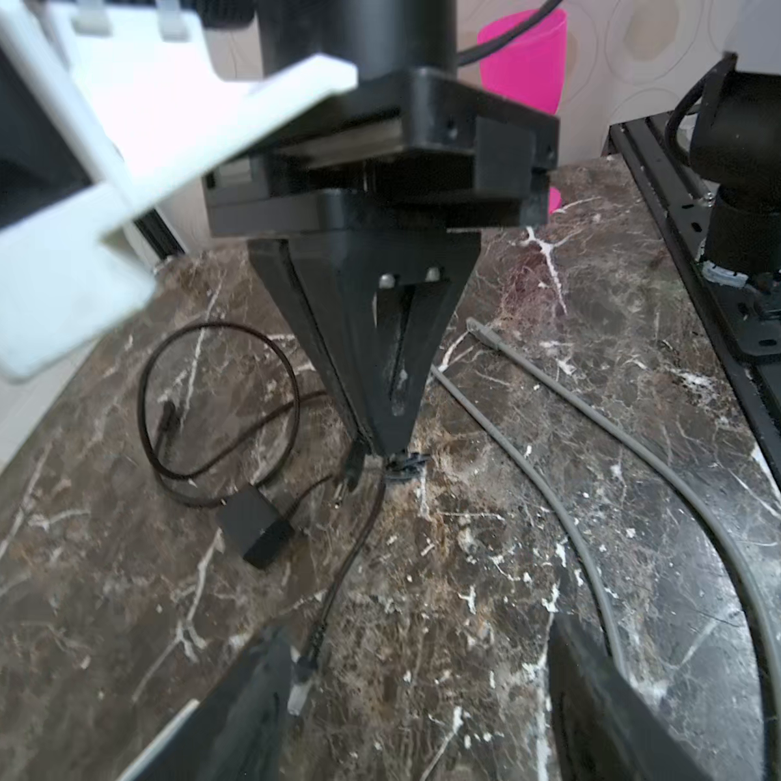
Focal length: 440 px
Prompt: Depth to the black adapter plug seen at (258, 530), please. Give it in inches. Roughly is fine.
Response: roughly 12 inches

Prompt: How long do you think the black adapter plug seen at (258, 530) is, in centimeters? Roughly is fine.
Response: roughly 6 centimeters

